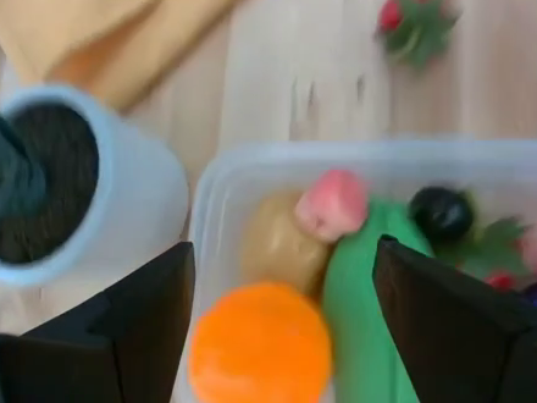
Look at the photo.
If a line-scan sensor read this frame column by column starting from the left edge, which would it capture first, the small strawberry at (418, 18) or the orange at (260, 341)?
the orange
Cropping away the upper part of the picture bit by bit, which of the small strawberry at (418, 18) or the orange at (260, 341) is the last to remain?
the orange
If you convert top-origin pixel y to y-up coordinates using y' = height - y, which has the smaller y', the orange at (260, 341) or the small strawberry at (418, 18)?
the orange
